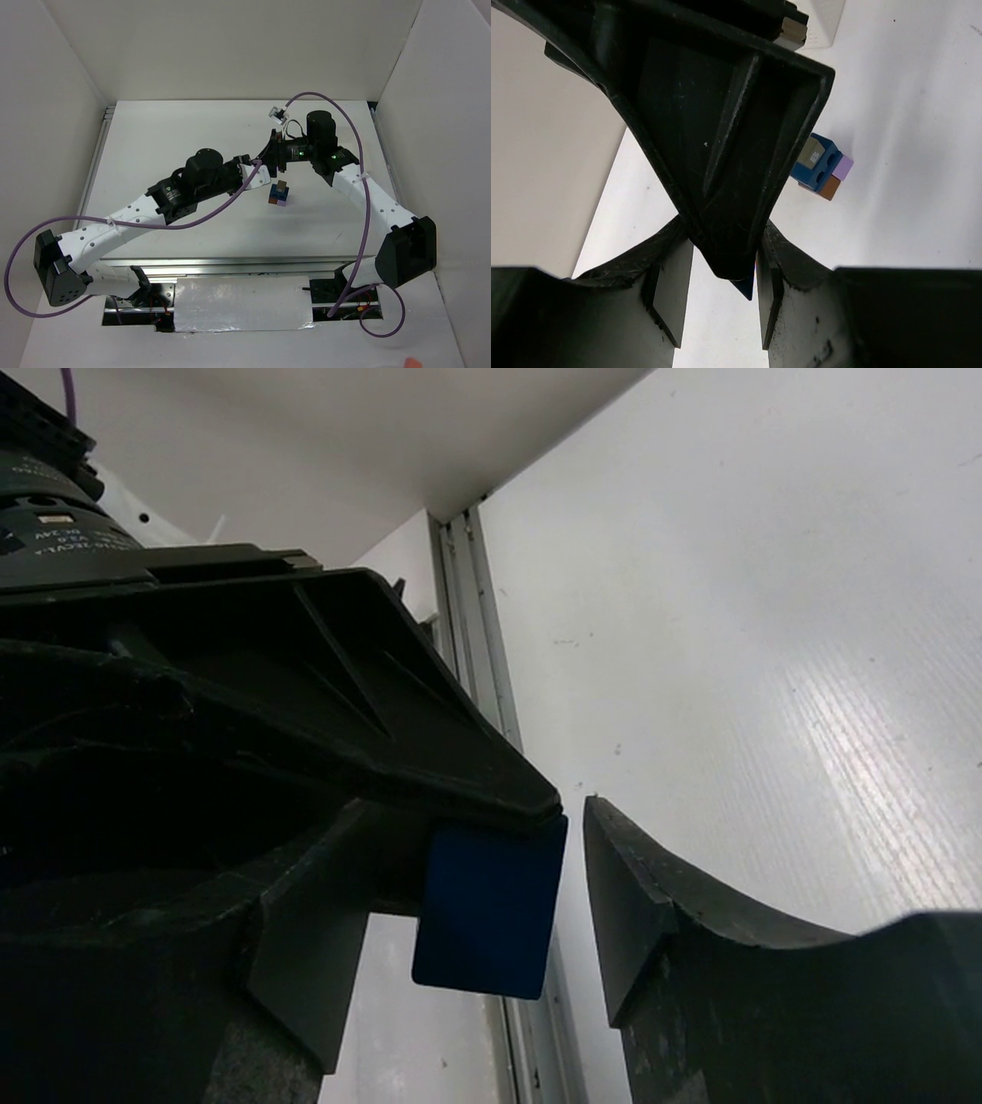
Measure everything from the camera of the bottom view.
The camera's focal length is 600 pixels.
> Measure the width of the dark blue block at (489,905) from the image. In cm, please. Number only.
2.8
> Between the dark blue block at (489,905) and the metal rail at (476,598), what's the distance in cm? Number only.
54.7
> closer one? the metal rail at (476,598) / the dark blue block at (489,905)
dark blue block
